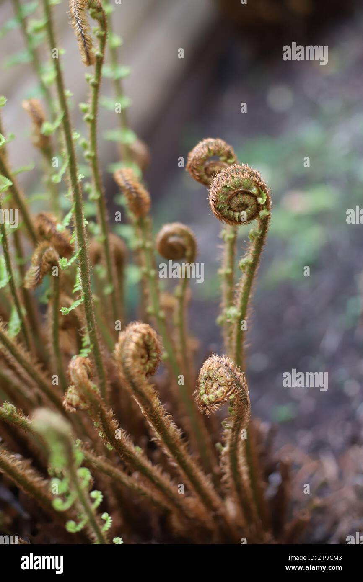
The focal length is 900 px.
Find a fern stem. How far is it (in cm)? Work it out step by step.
Pixel: (94, 156)
Edges: (98, 5), (115, 319)
Apparent size = √((115 − 98)² + (319 − 5)²) = 314 px
Physical size ≈ 15.5 cm
Depth = focal length × physical size / apparent size = 900 × 15.5 / 314 = 44.4 cm
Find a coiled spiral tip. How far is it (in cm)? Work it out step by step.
Pixel: (221, 385)
Edges: (205, 361), (248, 416)
Apparent size = √((248 − 205)² + (416 − 361)²) = 70 px
Physical size ≈ 3.0 cm
Depth = focal length × physical size / apparent size = 900 × 3.0 / 70 = 38.6 cm
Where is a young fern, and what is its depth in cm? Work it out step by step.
Pixel: (154, 296)
Edges: (125, 168), (210, 471)
Apparent size = √((210 − 125)² + (471 − 168)²) = 315 px
Physical size ≈ 17.0 cm
Depth = focal length × physical size / apparent size = 900 × 17.0 / 315 = 48.6 cm
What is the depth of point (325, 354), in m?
0.686
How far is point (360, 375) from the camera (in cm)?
64.0
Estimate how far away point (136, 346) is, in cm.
37.2
